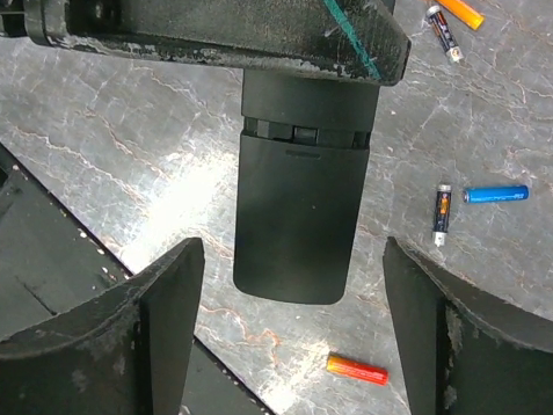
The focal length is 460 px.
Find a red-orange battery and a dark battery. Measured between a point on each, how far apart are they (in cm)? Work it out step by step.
Red-orange battery: pixel (337, 365), depth ≈ 31.6 cm
Dark battery: pixel (435, 17), depth ≈ 31.8 cm
Gap across the image ≈ 25.4 cm
Depth gap = 31.8 - 31.6 = 0.2 cm
Distance = √(gap across the image² + depth gap²) = √(25.4² + 0.2²) = 25.4 cm
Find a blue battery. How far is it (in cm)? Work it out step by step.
Position in the image: (515, 191)
Edges: (462, 196), (527, 193)
Span in the image = √((527 - 462)² + (196 - 193)²) = 65 px
Real span ≈ 4.4 cm
Distance = focal length × real span / span in the image = 460 × 4.4 / 65 = 31.1 cm
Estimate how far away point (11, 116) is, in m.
0.35
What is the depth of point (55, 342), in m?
0.07
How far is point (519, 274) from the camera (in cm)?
31.7
